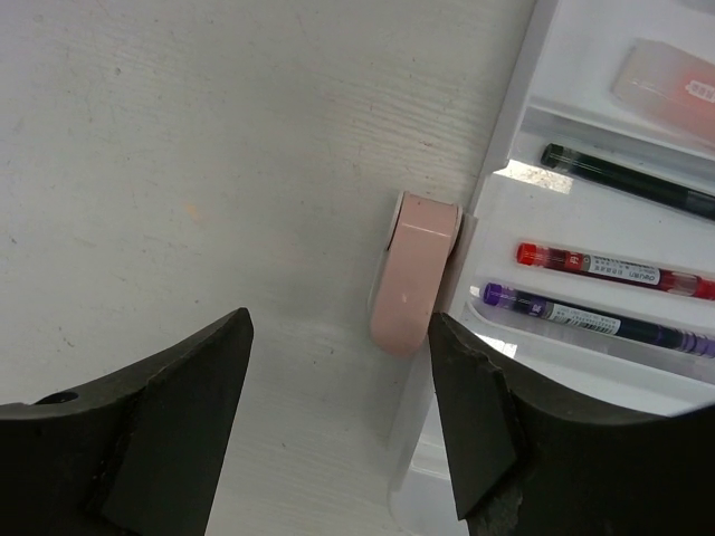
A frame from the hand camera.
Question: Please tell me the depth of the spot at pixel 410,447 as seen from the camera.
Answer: 22.1 cm

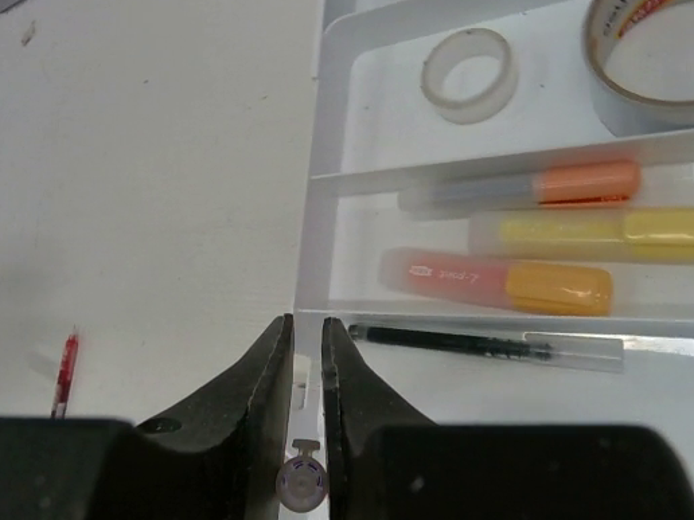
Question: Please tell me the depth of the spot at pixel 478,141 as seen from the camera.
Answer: 30.2 cm

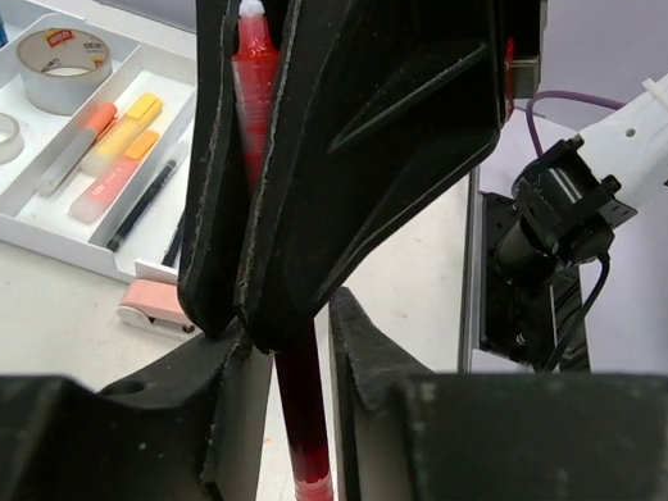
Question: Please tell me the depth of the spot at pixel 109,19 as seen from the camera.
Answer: 60.8 cm

